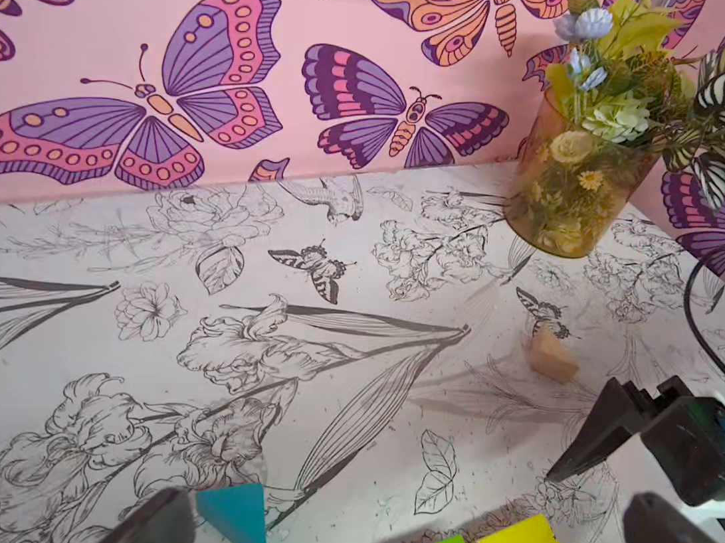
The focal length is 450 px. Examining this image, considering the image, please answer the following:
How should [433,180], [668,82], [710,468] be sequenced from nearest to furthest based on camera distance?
[710,468]
[668,82]
[433,180]

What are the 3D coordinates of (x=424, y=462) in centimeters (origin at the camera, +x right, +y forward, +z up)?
(5.3, 36.4, -14.6)

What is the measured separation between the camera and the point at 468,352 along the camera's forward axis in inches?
17.77

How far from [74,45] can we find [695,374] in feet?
2.389

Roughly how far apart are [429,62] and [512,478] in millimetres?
502

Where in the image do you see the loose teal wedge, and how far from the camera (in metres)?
(234, 518), 0.291 metres

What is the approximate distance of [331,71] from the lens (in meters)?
0.567

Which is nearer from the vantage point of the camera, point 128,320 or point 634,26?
point 128,320

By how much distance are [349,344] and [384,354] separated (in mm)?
34

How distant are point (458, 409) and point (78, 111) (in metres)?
0.468

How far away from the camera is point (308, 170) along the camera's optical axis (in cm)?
64.2

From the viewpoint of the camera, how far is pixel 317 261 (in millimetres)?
506

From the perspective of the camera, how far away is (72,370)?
14.78 inches

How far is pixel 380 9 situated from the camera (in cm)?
54.0

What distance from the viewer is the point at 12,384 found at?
0.361m

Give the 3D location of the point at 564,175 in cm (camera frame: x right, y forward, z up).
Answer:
(25.6, 53.6, 11.4)

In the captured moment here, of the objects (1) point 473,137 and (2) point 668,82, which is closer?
(2) point 668,82

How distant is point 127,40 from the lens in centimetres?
46.3
